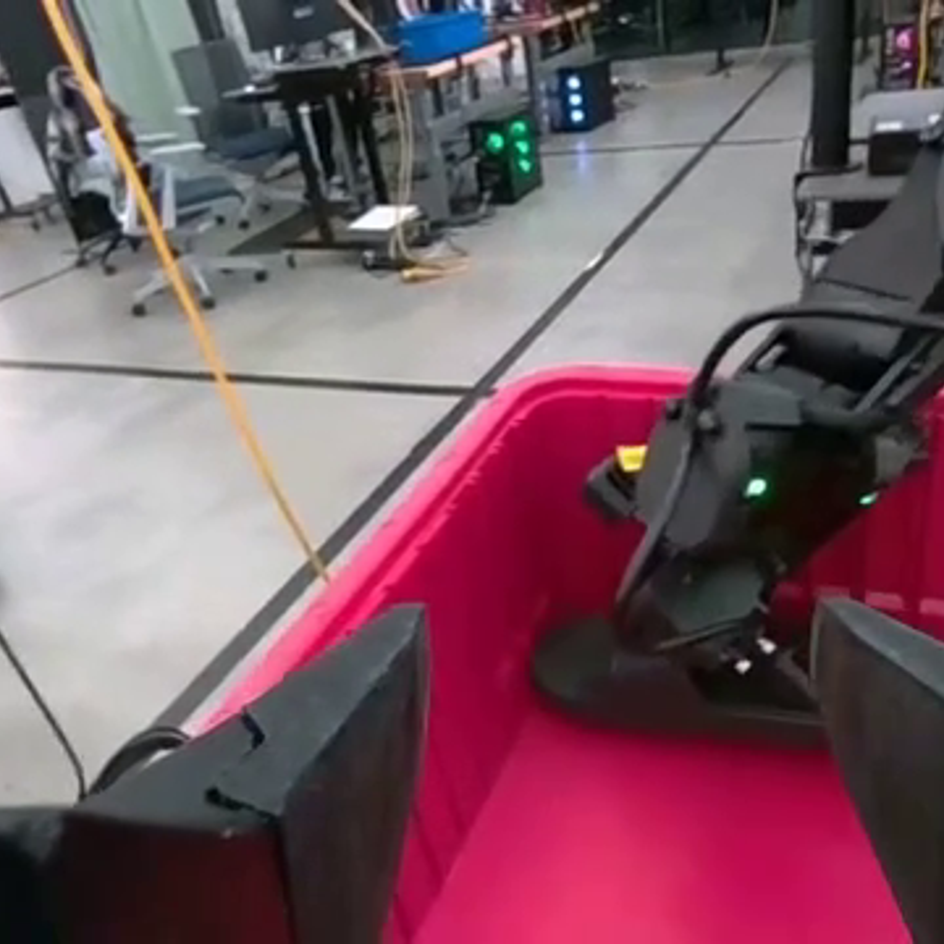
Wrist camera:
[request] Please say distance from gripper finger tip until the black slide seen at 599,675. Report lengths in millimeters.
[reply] 450 mm
